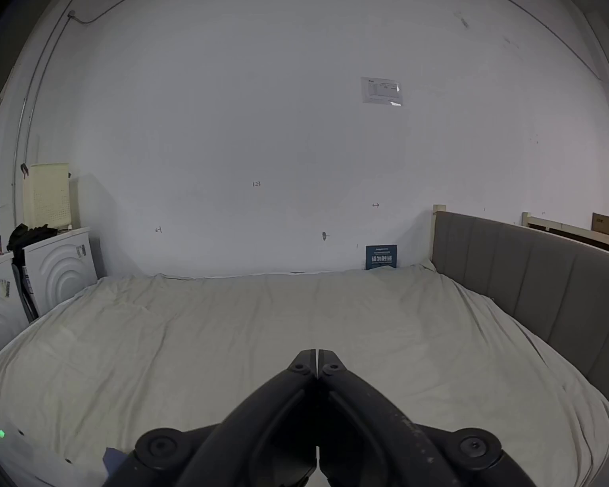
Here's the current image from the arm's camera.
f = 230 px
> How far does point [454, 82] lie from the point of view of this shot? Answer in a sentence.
The camera's distance to point [454, 82] comes out to 943 mm.
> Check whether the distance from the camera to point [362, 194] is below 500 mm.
nope
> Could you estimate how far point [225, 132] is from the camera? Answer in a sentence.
The estimated depth of point [225, 132] from the camera is 1074 mm.
